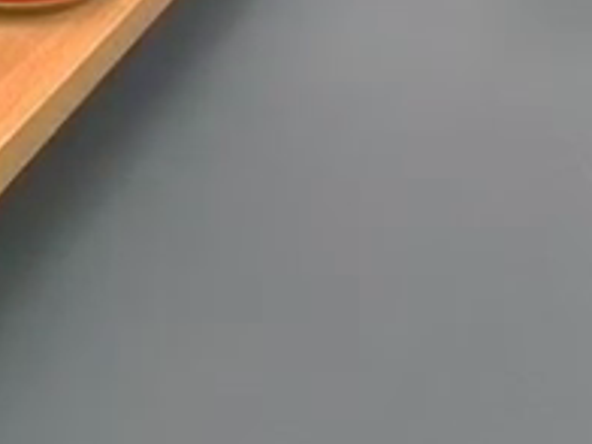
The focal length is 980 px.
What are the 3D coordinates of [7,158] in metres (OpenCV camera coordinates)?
(-0.080, -0.017, 0.284)

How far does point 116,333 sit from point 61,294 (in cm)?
2.5

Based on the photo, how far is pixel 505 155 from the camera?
1.205ft

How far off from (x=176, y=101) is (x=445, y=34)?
0.428 feet

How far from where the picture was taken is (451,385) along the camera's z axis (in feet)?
0.878

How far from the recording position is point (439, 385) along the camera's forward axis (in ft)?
0.878

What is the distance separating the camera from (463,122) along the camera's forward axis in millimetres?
385

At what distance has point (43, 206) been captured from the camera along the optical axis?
0.334 meters

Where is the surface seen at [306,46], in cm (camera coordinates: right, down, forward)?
(0.5, -7.4, 43.4)

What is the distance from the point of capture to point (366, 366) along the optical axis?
27.4 centimetres

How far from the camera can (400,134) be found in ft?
1.239

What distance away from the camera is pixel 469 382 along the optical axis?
0.882 feet

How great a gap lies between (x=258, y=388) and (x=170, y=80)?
176mm

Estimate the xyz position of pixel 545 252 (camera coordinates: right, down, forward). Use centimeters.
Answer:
(8.2, 1.0, 31.9)

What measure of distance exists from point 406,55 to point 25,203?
178 mm

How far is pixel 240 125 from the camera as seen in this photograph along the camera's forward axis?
14.91 inches

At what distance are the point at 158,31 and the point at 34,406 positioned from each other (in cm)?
22.3

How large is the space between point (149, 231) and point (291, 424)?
0.316ft
